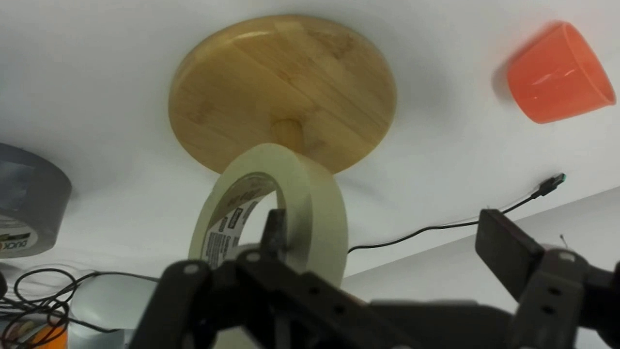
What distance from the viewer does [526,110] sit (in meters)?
0.245

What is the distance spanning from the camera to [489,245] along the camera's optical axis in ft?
0.483

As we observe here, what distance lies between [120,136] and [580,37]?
33.1 centimetres

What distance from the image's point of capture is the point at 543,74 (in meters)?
0.227

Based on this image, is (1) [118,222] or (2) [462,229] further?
(2) [462,229]

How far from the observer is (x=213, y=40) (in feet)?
0.659

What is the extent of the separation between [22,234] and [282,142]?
0.252 m

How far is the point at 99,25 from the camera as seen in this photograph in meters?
0.196

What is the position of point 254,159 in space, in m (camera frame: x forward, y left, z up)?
(0.207, 0.033, 0.009)

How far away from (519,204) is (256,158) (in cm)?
40.9

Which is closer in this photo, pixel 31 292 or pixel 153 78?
pixel 153 78

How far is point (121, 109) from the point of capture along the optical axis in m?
0.248

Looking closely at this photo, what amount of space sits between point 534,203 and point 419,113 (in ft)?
0.965

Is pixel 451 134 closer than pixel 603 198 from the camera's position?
Yes

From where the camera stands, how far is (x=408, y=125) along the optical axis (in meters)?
0.309

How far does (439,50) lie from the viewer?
0.245m

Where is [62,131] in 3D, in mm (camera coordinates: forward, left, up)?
(257, 180, 32)
